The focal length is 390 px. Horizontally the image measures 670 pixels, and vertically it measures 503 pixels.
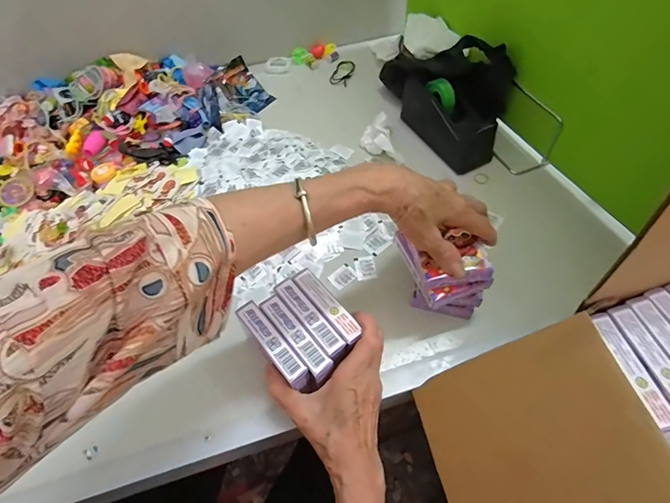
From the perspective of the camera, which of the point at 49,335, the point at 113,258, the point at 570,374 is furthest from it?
the point at 570,374

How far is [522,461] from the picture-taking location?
0.328 meters

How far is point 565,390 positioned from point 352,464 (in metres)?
0.186

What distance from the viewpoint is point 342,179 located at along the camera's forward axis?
296 mm

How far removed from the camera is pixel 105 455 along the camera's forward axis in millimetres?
372

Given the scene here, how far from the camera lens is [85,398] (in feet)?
0.717

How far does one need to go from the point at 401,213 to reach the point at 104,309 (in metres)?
0.217

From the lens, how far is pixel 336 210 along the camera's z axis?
295 millimetres

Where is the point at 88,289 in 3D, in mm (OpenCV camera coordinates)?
(-136, 21, 215)

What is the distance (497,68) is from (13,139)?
686 mm

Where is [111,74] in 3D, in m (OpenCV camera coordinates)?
(-0.357, -0.283, 0.623)

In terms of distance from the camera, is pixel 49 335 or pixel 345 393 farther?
pixel 345 393

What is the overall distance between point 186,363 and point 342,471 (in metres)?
0.201

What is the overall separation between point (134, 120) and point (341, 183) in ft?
1.561

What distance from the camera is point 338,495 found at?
0.324m

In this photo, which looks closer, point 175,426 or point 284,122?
point 175,426

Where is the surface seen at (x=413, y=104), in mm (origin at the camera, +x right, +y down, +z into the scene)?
(119, -223, 595)

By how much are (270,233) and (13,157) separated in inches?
20.18

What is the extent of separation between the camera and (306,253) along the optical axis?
1.596 feet

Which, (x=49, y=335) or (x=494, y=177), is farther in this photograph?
(x=494, y=177)

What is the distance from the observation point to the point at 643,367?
1.004 ft

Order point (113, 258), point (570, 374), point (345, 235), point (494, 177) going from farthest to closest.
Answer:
point (494, 177) > point (345, 235) > point (570, 374) > point (113, 258)

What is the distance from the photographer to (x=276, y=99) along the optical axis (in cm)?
67.2
